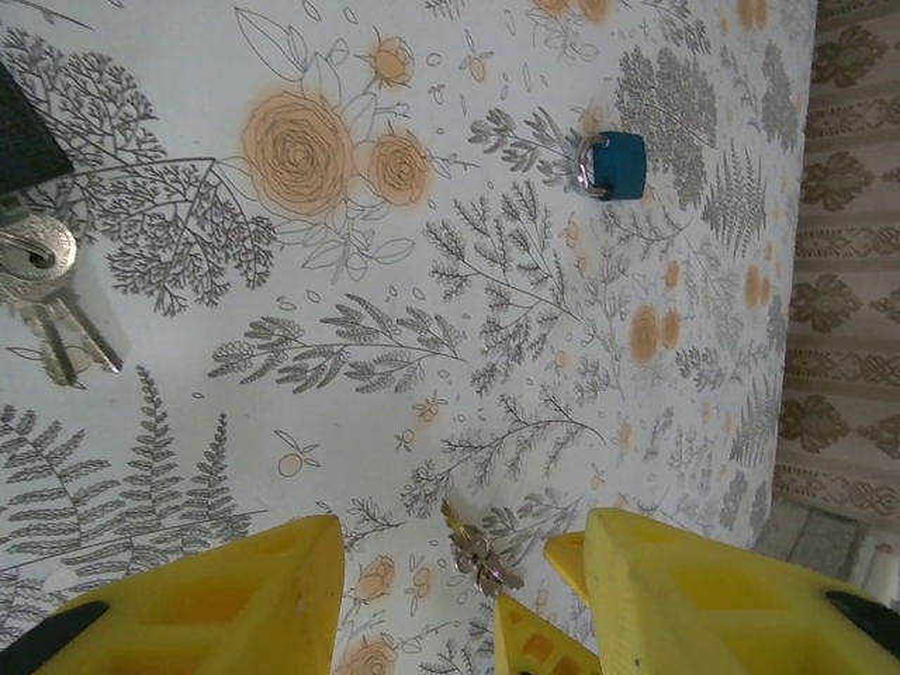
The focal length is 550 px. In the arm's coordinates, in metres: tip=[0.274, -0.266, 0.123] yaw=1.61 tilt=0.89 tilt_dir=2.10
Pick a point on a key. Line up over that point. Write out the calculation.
Key: pixel (35, 280)
Spot straight below the gripper: (209, 438)
Offset right in the image ≈ -0.041 m
Offset up in the image ≈ 0.047 m
Image right, in the arm's axes = (cos(yaw), sin(yaw)) = (cos(1.61), sin(1.61)) = (-0.039, 0.999)
Image up, in the arm's axes = (-sin(yaw), cos(yaw)) = (-0.999, -0.039)
Move = offset right · image right + offset up · image up = -0.041 · (-0.039, 0.999) + 0.047 · (-0.999, -0.039) = (-0.045, -0.043) m
New position = tip + move = (0.274, -0.266) + (-0.045, -0.043) = (0.229, -0.309) m
Length of the move = √((-0.045)² + (-0.043)²) = 0.062 m
Lined up before moving (within 0.02 m)? 0.062 ≥ 0.02, so no
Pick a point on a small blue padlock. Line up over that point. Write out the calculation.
Small blue padlock: pixel (616, 165)
Spot straight below the gripper: (209, 438)
Offset right in the image ≈ 0.216 m
Offset up in the image ≈ 0.111 m
Image right, in the arm's axes = (cos(yaw), sin(yaw)) = (cos(1.61), sin(1.61)) = (-0.039, 0.999)
Image up, in the arm's axes = (-sin(yaw), cos(yaw)) = (-0.999, -0.039)
Move = offset right · image right + offset up · image up = 0.216 · (-0.039, 0.999) + 0.111 · (-0.999, -0.039) = (-0.119, 0.211) m
New position = tip + move = (0.274, -0.266) + (-0.119, 0.211) = (0.155, -0.055) m
Length of the move = √((-0.119)² + 0.211²) = 0.242 m
Lined up before moving (within 0.02 m)? 0.242 ≥ 0.02, so no
